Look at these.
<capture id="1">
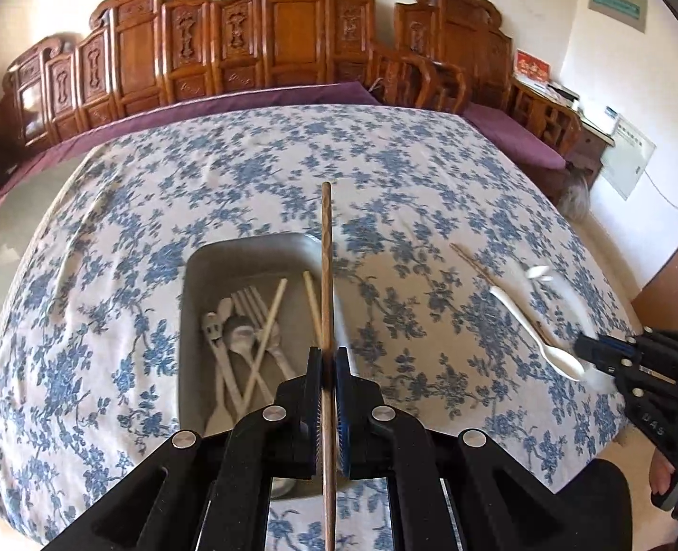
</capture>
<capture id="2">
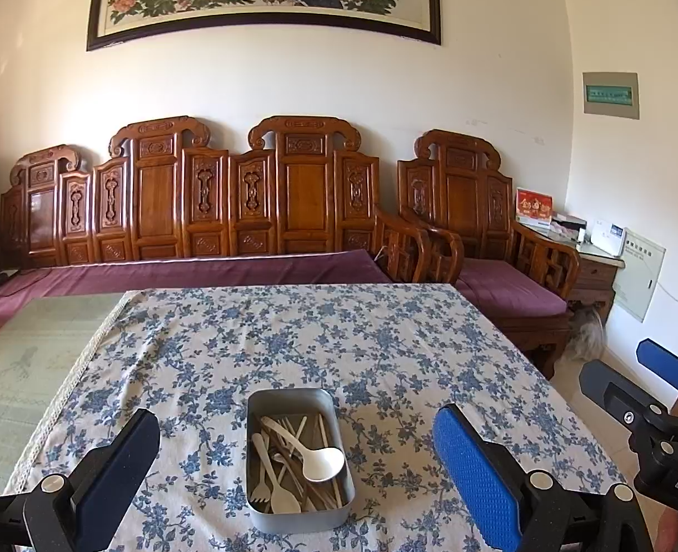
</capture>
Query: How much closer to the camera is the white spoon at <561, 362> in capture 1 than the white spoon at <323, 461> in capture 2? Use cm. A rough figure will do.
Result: 13
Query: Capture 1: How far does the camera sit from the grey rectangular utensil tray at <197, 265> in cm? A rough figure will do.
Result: 24
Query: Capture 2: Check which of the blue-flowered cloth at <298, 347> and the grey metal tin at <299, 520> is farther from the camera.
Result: blue-flowered cloth
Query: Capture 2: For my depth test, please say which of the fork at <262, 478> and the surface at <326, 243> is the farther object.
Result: surface at <326, 243>
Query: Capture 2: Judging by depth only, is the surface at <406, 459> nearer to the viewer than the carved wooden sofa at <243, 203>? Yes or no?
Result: Yes.
